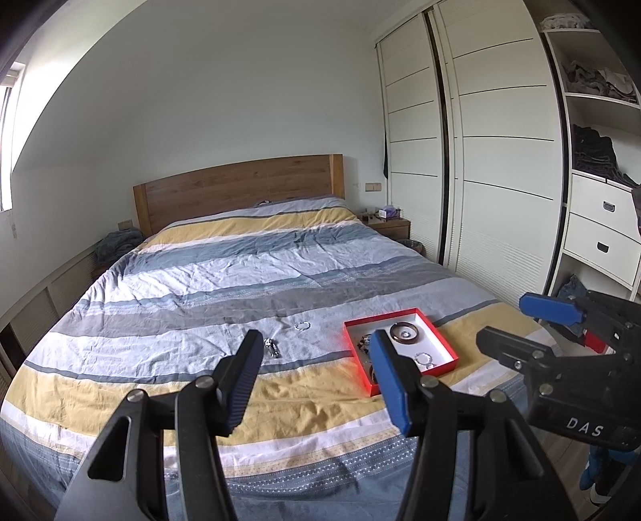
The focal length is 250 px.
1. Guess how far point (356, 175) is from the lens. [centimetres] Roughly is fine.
219
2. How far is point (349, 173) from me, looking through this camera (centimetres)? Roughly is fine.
216
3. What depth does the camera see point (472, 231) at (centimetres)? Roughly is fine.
139
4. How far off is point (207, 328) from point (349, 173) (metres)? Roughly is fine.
1.96
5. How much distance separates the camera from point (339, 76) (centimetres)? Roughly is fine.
177
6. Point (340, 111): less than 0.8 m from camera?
No.
